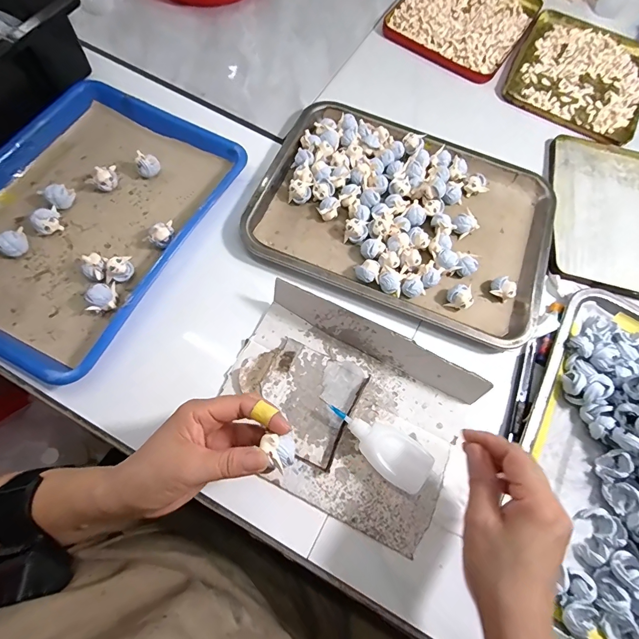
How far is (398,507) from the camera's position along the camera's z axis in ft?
1.116

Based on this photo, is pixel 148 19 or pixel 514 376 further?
pixel 148 19

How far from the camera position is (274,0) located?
58.9 cm

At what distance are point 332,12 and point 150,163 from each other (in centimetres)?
40.6

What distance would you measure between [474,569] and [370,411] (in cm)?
15.6

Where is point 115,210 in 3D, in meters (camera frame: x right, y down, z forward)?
(-0.244, -0.130, 0.437)

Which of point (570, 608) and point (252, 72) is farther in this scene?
point (252, 72)

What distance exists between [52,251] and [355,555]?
449mm

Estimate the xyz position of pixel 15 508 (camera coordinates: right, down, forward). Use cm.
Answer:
(-22.3, 13.9, 26.9)

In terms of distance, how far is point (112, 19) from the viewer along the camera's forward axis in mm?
582

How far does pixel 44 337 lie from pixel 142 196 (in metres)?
0.193

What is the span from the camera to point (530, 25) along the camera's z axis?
1.896 ft

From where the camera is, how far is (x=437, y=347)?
0.407m

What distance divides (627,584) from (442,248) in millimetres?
345

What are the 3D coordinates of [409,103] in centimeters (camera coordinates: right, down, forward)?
(13.5, -32.3, 54.8)

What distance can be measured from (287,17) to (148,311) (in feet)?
1.690

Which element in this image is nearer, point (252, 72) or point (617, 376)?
point (617, 376)

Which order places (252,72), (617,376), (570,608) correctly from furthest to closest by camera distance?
1. (252,72)
2. (617,376)
3. (570,608)

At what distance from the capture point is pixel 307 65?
0.536 m

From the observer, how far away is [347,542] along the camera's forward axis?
0.328 meters

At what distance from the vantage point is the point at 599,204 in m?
0.480

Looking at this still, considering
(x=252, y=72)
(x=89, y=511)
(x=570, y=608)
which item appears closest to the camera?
(x=89, y=511)

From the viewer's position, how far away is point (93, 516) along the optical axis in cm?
26.2
